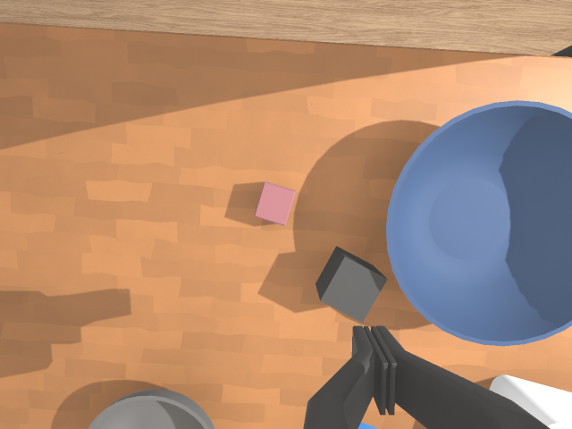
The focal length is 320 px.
The Euclidean distance from the block at pixel (349, 284) to the bowl at pixel (489, 224) measures 11.7 cm.
Of the block at pixel (349, 284) and the spot at pixel (281, 20), the shallower in depth is the block at pixel (349, 284).
In this image, the depth of the bowl at pixel (489, 224) is roughly 23.6 cm.
Along the camera's viewing axis, the spot at pixel (65, 52) is 22.9 cm out.
The spot at pixel (283, 23) appears at a camera distance of 112.0 cm.
The camera sees the spot at pixel (30, 407) at a depth of 25.6 cm.
